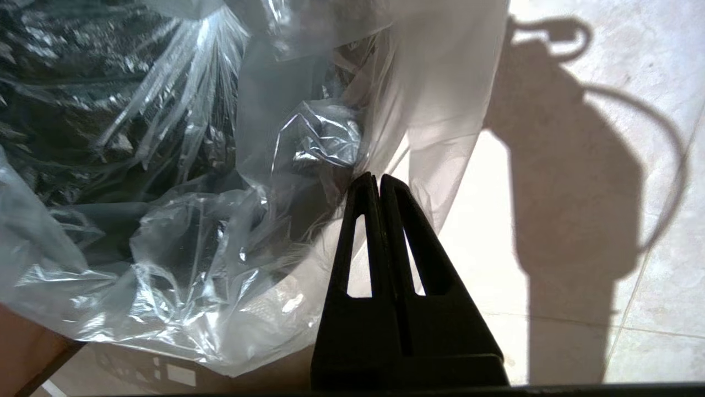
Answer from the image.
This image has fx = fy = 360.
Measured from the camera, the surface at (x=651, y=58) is 295 mm away.
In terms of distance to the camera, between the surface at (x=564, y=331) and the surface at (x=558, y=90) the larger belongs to the surface at (x=564, y=331).
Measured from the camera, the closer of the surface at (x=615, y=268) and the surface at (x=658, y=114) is the surface at (x=658, y=114).
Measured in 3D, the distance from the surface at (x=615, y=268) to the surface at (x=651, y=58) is 220 mm.
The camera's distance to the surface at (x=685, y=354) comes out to 418 mm.
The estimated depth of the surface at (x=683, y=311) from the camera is 393 mm.
